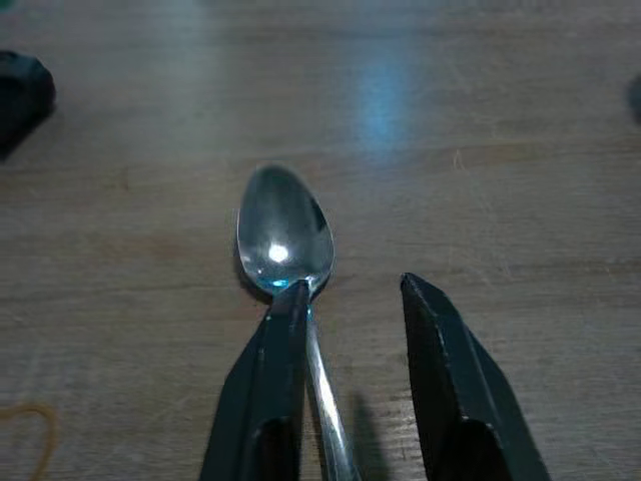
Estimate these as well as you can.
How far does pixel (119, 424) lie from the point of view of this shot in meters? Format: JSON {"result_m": 0.126}
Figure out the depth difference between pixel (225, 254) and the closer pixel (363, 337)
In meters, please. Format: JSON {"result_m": 0.025}
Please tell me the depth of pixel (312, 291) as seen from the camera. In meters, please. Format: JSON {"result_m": 0.145}
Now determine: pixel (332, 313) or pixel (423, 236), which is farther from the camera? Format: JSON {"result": "pixel (423, 236)"}
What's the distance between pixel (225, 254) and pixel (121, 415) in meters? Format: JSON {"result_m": 0.067}
